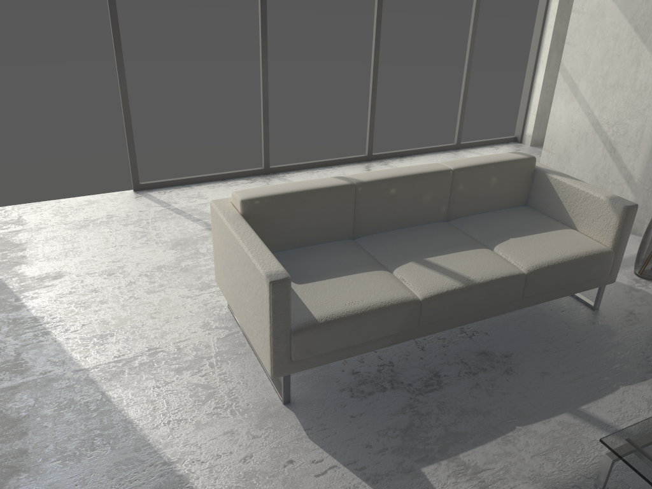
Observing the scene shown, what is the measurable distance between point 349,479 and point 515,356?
1.05 metres

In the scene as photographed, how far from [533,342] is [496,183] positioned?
2.87ft

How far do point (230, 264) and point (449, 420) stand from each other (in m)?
1.10

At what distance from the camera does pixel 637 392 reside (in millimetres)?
2391

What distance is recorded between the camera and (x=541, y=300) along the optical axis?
2.69 m

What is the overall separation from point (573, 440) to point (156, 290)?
2.09m

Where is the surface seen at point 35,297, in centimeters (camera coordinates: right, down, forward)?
(-150, 27, 291)

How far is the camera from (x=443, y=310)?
7.85 feet

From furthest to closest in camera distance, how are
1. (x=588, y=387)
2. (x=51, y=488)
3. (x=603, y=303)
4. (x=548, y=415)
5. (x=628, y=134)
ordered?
1. (x=628, y=134)
2. (x=603, y=303)
3. (x=588, y=387)
4. (x=548, y=415)
5. (x=51, y=488)

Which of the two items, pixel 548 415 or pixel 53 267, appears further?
pixel 53 267

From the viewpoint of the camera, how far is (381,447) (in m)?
2.08

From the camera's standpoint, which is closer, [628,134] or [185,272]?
[185,272]

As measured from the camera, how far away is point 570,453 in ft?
6.83

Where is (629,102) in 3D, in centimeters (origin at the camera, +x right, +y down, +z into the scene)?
(198, -92, 368)

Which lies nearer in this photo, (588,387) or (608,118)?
(588,387)

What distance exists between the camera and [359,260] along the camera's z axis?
2564 millimetres

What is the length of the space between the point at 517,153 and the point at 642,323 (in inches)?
43.1

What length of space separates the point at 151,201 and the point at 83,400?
2044mm

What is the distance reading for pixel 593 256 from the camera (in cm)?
271

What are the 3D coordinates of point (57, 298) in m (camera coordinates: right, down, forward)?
(-1.38, 0.28, 2.90)

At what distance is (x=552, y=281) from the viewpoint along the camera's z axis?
8.63 feet

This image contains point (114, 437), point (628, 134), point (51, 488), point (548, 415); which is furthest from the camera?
point (628, 134)

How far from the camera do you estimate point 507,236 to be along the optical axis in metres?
2.83
